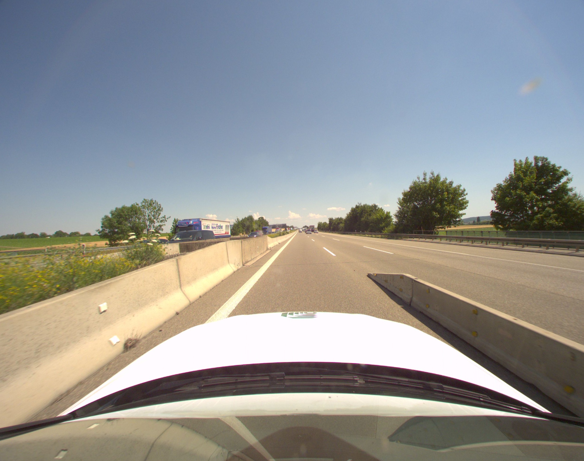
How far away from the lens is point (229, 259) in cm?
821

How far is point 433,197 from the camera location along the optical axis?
1165 inches

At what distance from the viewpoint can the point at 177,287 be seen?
14.6 feet

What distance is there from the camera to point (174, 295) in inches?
167

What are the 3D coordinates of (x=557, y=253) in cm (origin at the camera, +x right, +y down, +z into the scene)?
(1358, 126, 1137)

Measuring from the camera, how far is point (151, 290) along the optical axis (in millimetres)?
3688

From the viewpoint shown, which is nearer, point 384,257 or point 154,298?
point 154,298

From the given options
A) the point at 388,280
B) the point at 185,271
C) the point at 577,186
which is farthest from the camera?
the point at 577,186

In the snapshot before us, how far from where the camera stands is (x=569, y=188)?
21018 mm

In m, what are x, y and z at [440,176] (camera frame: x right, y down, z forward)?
(20.25, -7.30, 30.72)

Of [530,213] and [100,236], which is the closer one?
[530,213]

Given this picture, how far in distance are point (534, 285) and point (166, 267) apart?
8.91 metres

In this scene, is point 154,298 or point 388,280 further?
point 388,280

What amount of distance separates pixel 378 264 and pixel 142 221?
133ft

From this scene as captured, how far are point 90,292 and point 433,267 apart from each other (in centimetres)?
969

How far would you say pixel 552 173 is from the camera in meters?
22.1

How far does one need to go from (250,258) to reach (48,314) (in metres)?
8.87

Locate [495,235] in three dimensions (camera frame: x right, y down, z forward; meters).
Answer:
(15.35, 0.49, 16.85)

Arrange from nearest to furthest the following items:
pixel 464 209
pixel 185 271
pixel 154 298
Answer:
pixel 154 298
pixel 185 271
pixel 464 209

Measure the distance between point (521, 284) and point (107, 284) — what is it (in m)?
8.91

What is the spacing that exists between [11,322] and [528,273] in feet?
37.5

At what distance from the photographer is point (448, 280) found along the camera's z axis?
6438 millimetres

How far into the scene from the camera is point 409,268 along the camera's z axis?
8.29 meters
